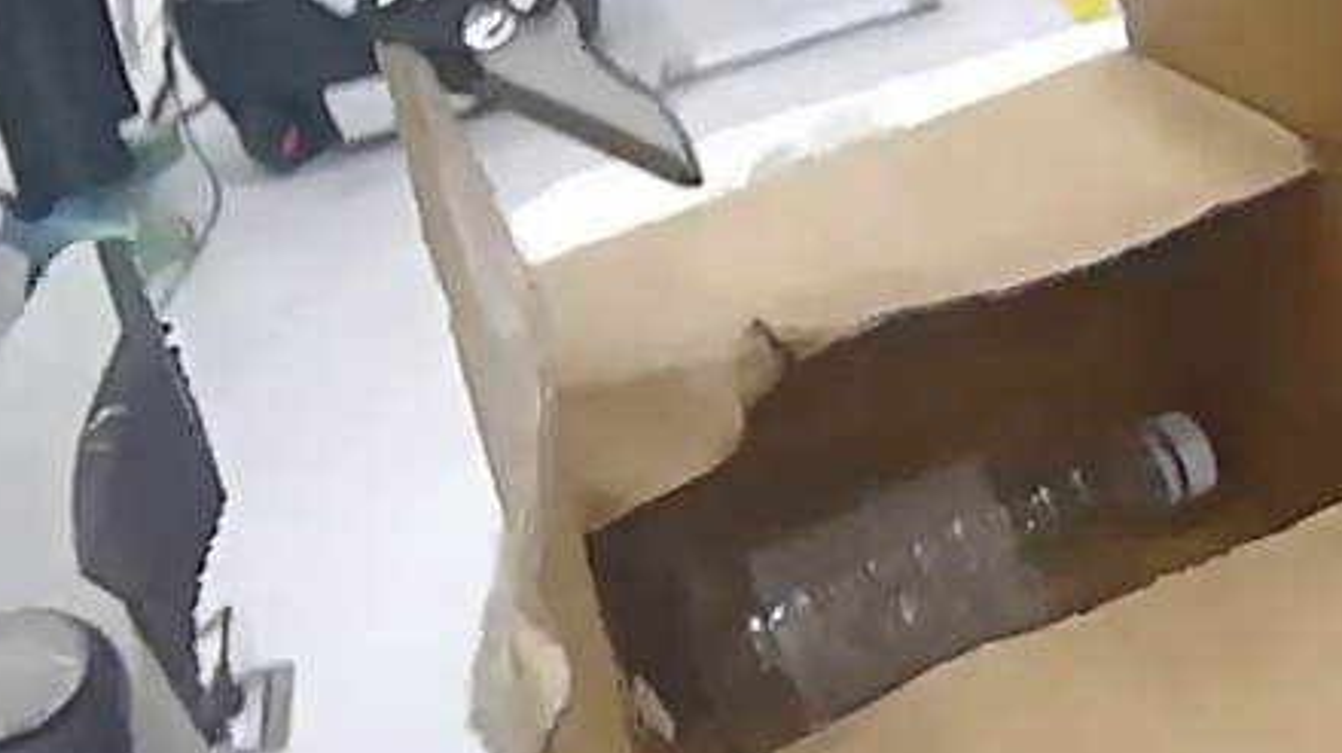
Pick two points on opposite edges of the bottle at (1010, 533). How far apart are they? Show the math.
Actual size ≈ 18.1 cm
Endpoints: (705, 680), (1209, 439)
Size in pixels = √((1209 − 705)² + (680 − 439)²) = 559 px
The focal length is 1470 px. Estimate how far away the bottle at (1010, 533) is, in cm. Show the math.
Distance from the camera = focal length × actual size ÷ size in pixels = 1470 × 18.1 ÷ 559 = 47.6 cm
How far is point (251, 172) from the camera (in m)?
2.416
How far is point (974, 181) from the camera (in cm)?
43.4
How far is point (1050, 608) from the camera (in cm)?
46.3
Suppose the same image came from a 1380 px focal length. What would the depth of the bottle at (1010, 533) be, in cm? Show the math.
Distance from the camera = focal length × actual size ÷ size in pixels = 1380 × 18.1 ÷ 559 = 44.7 cm
